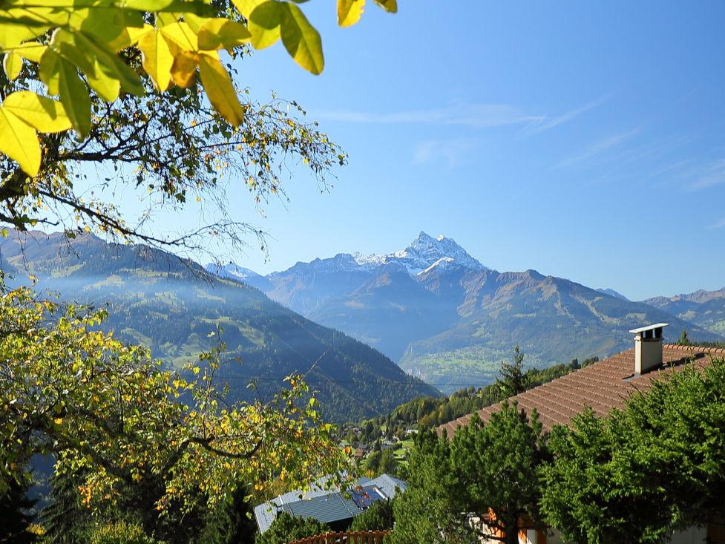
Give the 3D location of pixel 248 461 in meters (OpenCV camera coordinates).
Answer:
(-0.84, 1.43, 4.75)

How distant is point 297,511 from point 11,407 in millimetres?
24714

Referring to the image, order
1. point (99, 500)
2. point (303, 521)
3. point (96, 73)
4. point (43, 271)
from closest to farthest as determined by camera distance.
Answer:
point (96, 73) < point (99, 500) < point (43, 271) < point (303, 521)

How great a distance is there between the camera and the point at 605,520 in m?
11.6

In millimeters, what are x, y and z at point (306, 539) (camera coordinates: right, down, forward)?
(-1744, 8363, 19524)

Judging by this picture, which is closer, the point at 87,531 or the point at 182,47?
the point at 182,47

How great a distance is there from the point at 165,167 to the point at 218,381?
6.29 feet

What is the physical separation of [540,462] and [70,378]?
11.6 m

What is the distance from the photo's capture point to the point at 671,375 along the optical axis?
45.9 feet

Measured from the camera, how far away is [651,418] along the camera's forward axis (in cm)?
1248

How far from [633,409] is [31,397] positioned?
1196cm

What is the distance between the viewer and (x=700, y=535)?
614 inches

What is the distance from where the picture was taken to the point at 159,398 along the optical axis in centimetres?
477

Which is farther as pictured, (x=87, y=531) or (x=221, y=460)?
(x=87, y=531)

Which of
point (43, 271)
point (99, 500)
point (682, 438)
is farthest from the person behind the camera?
point (682, 438)

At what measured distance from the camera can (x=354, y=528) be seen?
25.0 m

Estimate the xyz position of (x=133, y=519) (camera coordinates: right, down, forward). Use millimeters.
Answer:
(-12880, 14026, 35636)

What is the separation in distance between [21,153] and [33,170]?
0.10 feet

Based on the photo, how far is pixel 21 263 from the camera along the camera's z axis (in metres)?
6.85

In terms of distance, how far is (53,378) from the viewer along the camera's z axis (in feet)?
14.2

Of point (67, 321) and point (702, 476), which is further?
point (702, 476)

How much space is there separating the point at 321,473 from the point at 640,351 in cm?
1905

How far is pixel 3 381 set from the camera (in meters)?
4.34
